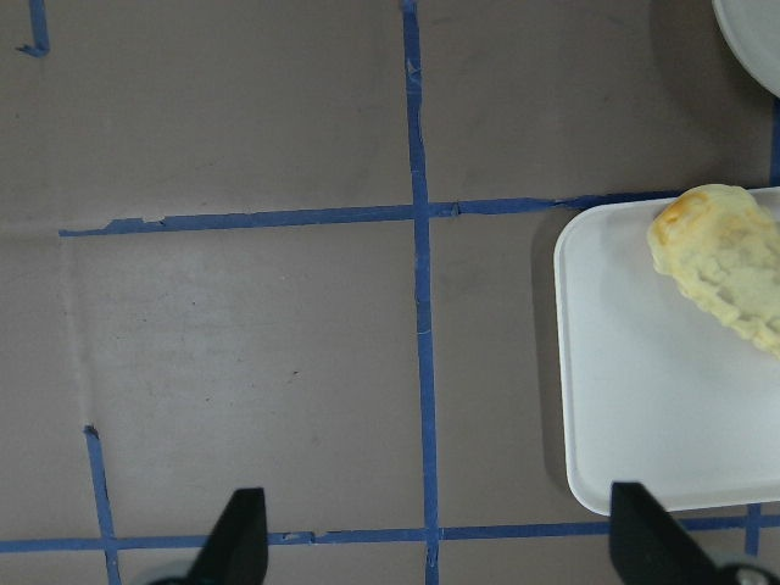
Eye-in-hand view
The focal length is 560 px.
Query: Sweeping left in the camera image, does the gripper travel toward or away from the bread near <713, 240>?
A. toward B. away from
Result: B
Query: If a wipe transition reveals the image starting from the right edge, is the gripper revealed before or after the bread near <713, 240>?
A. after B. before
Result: A
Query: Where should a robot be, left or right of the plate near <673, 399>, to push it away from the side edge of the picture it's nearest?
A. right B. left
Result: A
